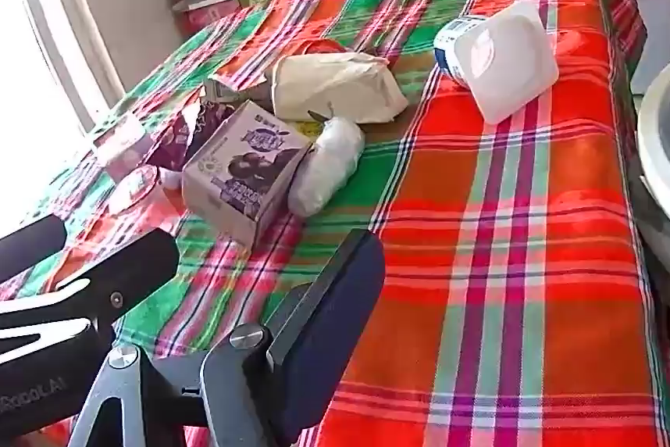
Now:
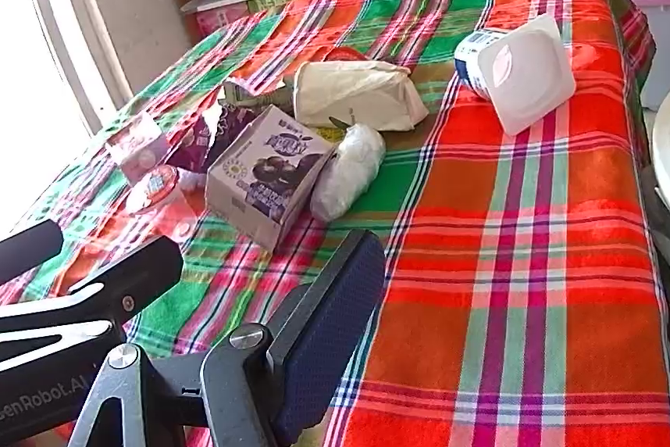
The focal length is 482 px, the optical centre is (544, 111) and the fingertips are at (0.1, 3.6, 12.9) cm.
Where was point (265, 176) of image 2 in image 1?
[240, 173]
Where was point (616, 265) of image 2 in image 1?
[598, 258]
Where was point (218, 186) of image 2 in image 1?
[193, 184]
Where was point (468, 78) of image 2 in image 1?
[448, 67]
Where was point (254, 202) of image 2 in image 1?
[228, 199]
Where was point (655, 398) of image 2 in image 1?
[638, 400]
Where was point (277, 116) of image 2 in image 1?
[254, 112]
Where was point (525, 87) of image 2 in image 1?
[506, 75]
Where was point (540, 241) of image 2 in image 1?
[519, 234]
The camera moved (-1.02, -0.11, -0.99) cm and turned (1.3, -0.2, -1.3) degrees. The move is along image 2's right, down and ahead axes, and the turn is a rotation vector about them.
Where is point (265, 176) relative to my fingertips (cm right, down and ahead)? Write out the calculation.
Match in image 1: (240, 173)
Lens distortion: too large to triangulate
Depth by eye ~ 22.7 cm
Right of the camera ~ -15.0 cm
Down from the camera ~ 3.5 cm
From the fingertips = (right, down, depth) - fingertips = (-15.0, 3.5, 22.7) - (0.1, 3.6, 12.9) = (-15.1, -0.1, 9.8) cm
Between the fingers? no
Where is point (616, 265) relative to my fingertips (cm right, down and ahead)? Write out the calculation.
Match in image 1: (598, 258)
Lens distortion: too large to triangulate
Depth by eye ~ 21.1 cm
Right of the camera ~ 3.3 cm
Down from the camera ~ 7.0 cm
From the fingertips = (right, down, depth) - fingertips = (3.3, 7.0, 21.1) - (0.1, 3.6, 12.9) = (3.2, 3.4, 8.2) cm
Between the fingers? no
